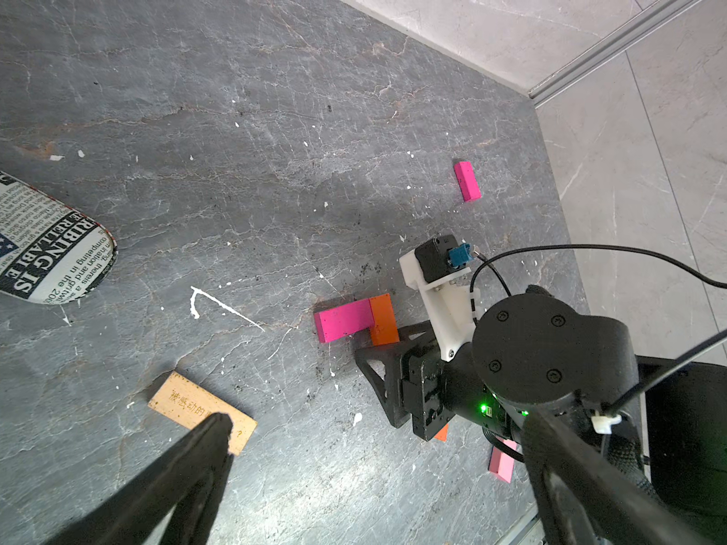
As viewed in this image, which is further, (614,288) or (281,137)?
(614,288)

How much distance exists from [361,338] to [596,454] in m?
0.272

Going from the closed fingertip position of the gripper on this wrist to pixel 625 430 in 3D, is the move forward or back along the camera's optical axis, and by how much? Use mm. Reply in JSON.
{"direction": "forward", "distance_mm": 48}

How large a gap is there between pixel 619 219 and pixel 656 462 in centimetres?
67.9

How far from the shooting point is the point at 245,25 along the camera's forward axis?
1.085 feet

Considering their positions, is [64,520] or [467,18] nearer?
[64,520]

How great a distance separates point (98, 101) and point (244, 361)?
0.751ft

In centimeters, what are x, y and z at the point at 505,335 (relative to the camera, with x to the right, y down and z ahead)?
(7.7, 3.1, 16.2)

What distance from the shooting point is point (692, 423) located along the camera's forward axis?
0.151 metres

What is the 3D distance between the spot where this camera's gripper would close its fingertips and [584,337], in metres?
0.111

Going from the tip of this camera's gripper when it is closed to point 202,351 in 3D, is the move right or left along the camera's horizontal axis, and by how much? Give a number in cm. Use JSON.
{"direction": "left", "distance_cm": 13.5}

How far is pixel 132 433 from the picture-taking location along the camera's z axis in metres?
0.226

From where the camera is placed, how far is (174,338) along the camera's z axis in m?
0.249

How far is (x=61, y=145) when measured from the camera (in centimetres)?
23.3

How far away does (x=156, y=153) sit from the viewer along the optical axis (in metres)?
0.265

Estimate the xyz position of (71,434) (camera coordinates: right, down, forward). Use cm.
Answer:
(-18.8, 9.8, 21.0)

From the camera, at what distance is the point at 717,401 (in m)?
0.149

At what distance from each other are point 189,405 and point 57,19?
30.1 cm

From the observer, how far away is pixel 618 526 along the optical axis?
0.197ft

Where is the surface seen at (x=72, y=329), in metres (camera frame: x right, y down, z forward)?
(-0.198, 0.036, 0.219)

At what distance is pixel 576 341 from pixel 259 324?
0.792ft

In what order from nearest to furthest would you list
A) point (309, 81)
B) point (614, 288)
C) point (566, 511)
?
point (566, 511) < point (309, 81) < point (614, 288)

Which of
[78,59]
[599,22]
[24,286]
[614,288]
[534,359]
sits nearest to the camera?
[534,359]

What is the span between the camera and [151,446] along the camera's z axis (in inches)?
9.06

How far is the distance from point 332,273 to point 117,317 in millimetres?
180

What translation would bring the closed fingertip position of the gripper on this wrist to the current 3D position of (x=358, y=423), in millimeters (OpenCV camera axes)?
(-9, 96, 218)

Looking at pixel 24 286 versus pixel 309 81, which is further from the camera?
pixel 309 81
